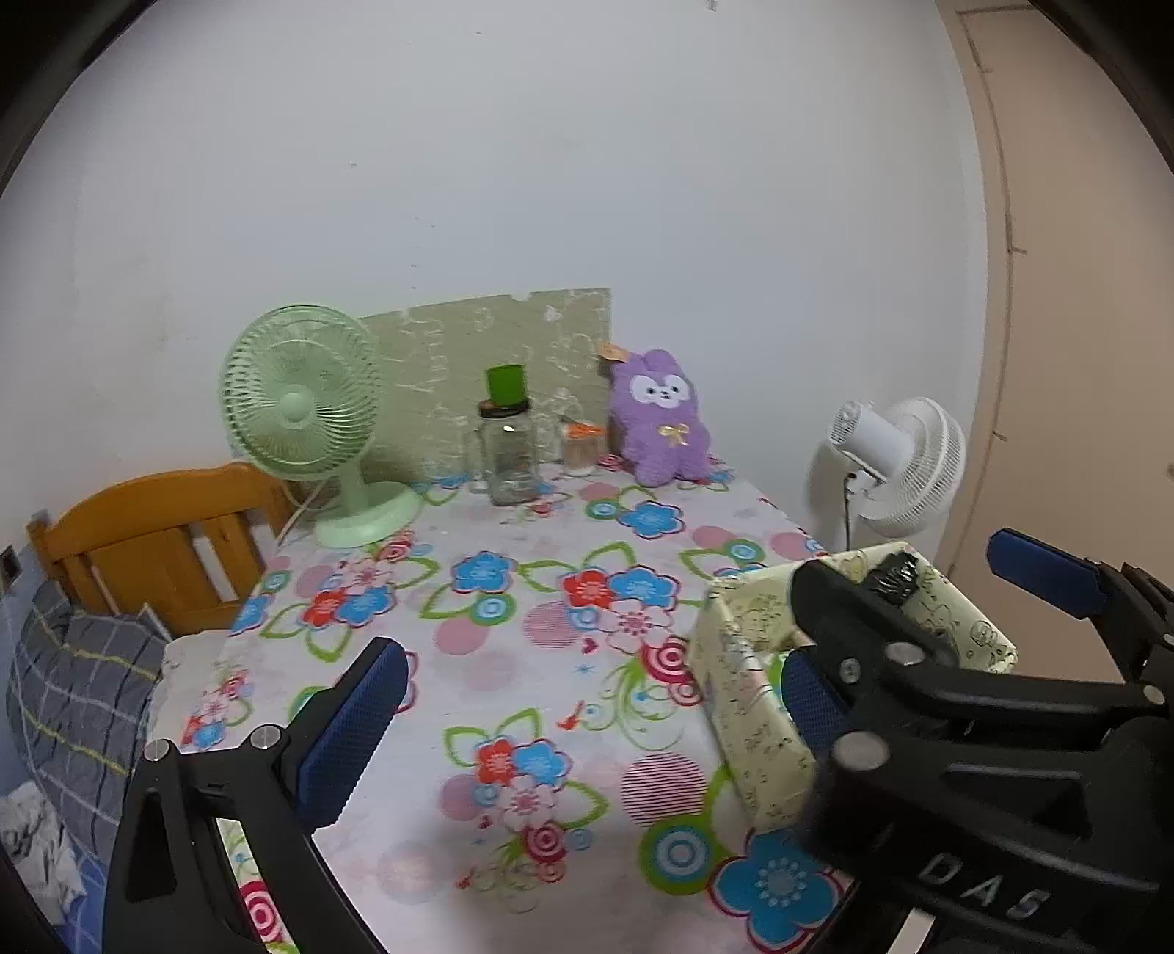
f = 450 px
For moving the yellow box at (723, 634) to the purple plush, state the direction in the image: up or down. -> Up
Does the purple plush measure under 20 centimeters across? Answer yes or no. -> Yes
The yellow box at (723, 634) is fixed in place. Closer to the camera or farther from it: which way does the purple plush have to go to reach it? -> Closer
